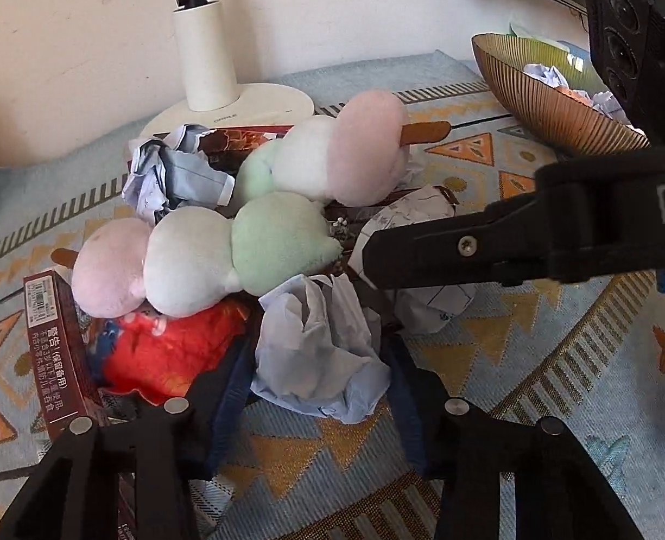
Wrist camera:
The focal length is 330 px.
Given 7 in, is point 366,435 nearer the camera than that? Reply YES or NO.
YES.
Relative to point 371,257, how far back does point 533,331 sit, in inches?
1.7 in.
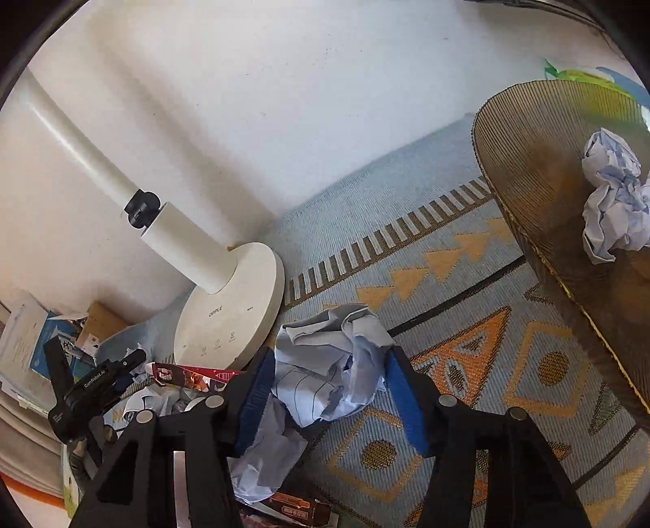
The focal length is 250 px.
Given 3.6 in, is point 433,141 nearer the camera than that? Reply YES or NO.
NO.
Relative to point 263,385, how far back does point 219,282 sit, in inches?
5.6 in.
